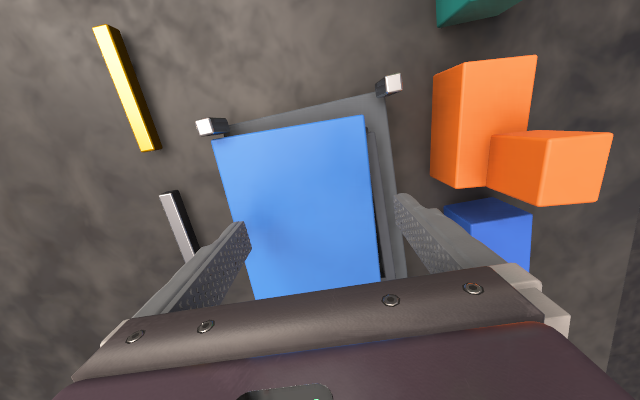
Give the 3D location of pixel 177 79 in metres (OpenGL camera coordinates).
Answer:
(-0.125, 0.106, -0.218)

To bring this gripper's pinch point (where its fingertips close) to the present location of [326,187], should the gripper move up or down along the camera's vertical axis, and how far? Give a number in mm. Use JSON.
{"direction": "up", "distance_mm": 27}

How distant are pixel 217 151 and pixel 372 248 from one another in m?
0.15

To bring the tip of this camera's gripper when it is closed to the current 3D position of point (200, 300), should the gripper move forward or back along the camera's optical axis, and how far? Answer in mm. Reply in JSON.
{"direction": "back", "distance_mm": 68}

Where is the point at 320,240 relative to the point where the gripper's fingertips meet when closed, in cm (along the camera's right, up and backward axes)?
(0.0, -1.8, -3.1)

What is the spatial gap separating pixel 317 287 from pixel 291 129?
0.14 m

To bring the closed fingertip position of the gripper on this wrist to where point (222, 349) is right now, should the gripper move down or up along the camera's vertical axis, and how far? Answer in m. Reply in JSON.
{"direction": "down", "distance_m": 0.019}

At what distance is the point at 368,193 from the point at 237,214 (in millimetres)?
111

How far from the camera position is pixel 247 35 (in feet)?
0.68

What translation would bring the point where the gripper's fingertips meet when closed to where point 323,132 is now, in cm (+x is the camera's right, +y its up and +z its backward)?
(0.3, 6.8, -0.4)

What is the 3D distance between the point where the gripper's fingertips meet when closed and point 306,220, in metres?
0.03

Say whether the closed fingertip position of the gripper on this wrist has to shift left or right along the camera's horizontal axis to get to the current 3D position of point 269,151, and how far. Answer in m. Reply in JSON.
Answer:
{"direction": "left", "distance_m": 0.039}

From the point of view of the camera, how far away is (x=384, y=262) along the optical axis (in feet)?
0.76

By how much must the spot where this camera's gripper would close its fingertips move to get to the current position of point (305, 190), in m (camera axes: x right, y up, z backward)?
(-0.012, 0.025, -0.018)

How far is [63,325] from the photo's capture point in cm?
29.9

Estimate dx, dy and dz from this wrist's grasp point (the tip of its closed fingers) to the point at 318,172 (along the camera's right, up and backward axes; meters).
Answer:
(-0.001, 0.039, -0.013)

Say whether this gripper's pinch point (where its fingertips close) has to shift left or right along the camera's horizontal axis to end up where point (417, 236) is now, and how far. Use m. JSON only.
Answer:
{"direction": "right", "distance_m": 0.053}

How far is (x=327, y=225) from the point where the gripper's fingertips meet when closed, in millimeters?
28

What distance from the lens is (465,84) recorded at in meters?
0.17

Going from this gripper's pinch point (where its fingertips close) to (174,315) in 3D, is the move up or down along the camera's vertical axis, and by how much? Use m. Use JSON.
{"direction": "down", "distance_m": 0.018}
